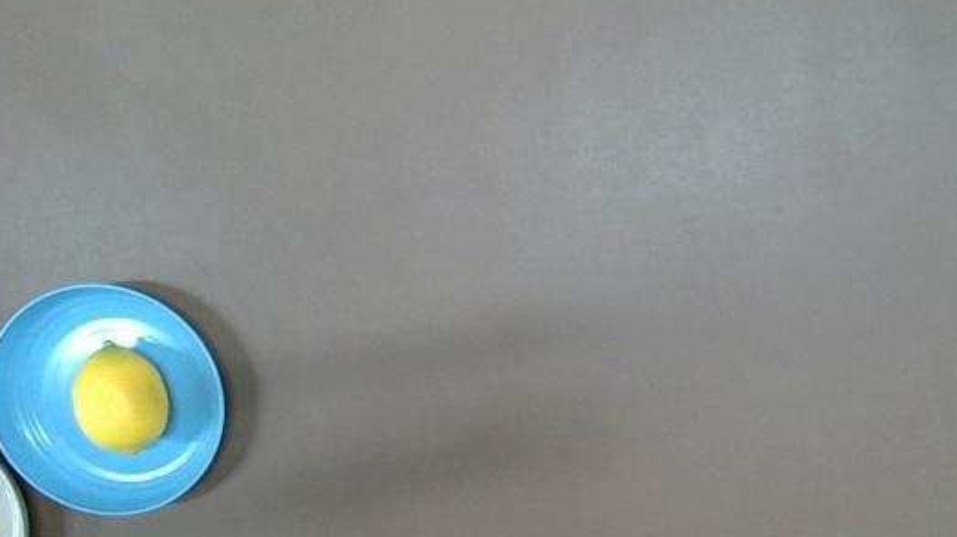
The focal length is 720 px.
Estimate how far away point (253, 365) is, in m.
0.608
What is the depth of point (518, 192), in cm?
58.4
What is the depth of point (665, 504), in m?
0.626
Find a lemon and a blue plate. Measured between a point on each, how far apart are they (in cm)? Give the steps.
Lemon: pixel (120, 394), depth: about 55.4 cm
Blue plate: pixel (54, 333), depth: about 59.2 cm
Offset across the image: about 9.4 cm
Depth offset = 59.2 - 55.4 = 3.8 cm
Straight-line distance = sqrt(offset across the image^2 + depth offset^2) = sqrt(9.4^2 + 3.8^2) = 10.1 cm
